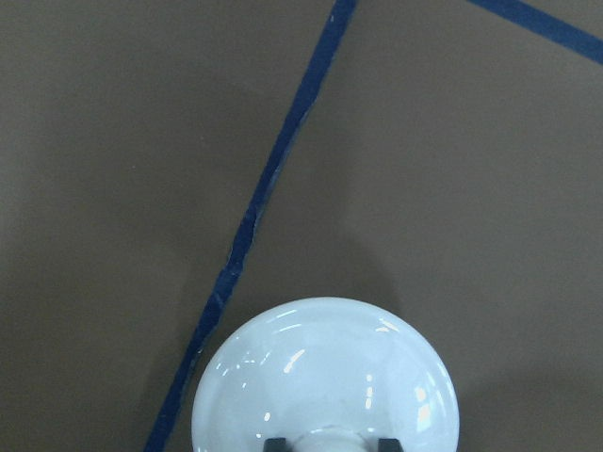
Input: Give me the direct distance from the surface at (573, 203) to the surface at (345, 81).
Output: 0.123 m.
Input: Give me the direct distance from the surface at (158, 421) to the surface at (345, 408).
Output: 0.108 m.
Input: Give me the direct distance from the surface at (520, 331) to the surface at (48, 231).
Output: 0.239 m.
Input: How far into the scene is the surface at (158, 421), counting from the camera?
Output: 0.226 m.
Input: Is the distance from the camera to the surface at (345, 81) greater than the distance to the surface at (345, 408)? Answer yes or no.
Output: Yes.
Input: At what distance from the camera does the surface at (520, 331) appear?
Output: 0.215 m.
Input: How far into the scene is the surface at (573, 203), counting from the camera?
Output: 0.208 m.
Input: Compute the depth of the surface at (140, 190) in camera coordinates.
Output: 0.213 m.
